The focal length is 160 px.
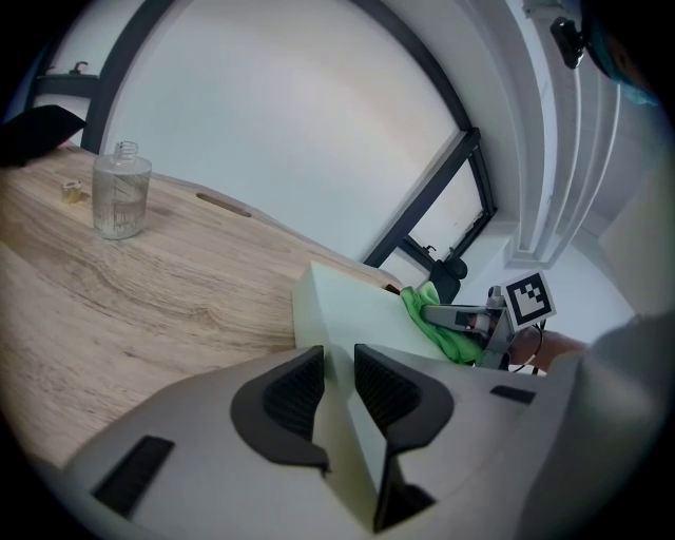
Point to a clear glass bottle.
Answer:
[119, 192]

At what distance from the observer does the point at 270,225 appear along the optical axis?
337mm

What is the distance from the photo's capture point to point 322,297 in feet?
0.490

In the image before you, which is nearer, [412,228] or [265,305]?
[265,305]

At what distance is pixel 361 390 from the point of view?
0.318 ft

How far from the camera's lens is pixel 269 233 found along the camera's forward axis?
0.304m

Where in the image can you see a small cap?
[72, 191]

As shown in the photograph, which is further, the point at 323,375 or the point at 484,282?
the point at 484,282

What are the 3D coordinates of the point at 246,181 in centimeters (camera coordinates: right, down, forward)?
(-38.1, -37.5, 57.4)

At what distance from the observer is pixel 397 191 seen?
2.674ft

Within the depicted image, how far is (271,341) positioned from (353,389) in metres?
0.089

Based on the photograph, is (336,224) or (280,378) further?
(336,224)

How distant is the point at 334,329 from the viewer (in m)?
0.131

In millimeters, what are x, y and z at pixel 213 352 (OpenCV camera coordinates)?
(-96, 65, 99)

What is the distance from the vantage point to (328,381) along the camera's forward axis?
108 millimetres

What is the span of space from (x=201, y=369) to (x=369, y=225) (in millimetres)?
939

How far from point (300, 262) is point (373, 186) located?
0.684m

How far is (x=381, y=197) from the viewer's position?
0.816m

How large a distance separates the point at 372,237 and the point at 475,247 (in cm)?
109.7
